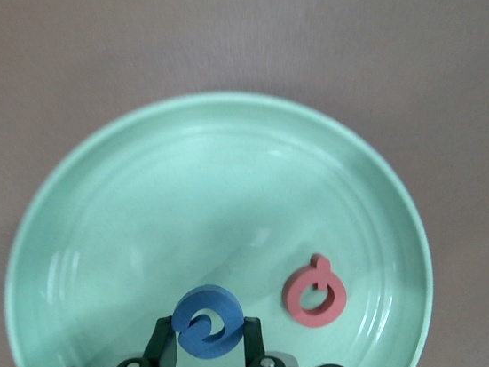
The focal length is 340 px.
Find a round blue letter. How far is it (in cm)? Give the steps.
Location: (209, 322)
Edge pixels: (194, 288), (223, 354)
Apparent size = sqrt((223 - 194)^2 + (354 - 288)^2) = 72 px
Real size ≈ 3.1 cm
Depth = focal length * real size / apparent size = 340 * 3.1 / 72 = 14.6 cm
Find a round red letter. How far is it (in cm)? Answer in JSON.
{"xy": [313, 291], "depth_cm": 18.1}
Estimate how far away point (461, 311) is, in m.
0.196
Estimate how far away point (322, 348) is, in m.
0.188
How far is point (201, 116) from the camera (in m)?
0.149
